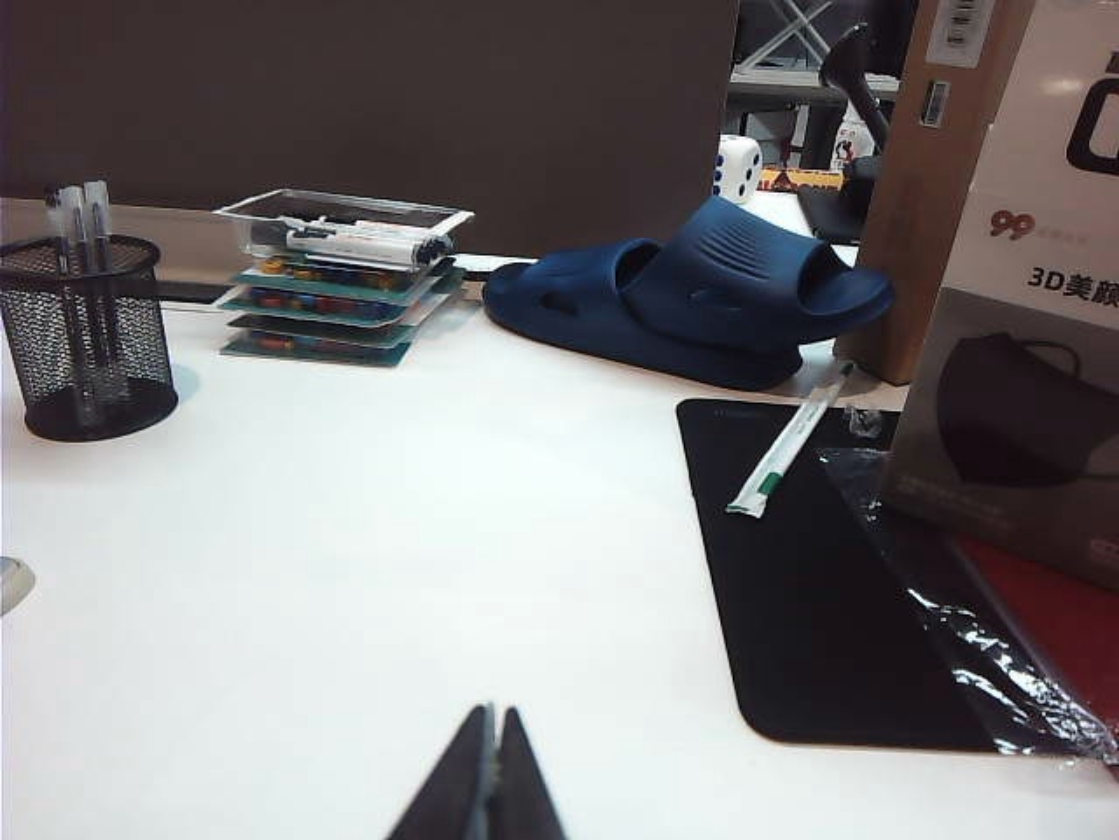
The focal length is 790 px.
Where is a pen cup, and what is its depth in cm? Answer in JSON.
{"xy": [84, 336], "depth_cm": 44.1}
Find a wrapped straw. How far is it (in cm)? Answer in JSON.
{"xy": [789, 440], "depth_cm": 48.5}
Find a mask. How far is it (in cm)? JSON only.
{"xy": [1030, 333], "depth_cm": 35.4}
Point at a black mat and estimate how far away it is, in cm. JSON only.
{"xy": [796, 578], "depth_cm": 37.8}
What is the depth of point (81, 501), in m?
0.406
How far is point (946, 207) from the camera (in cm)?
53.9
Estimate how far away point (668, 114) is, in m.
0.705
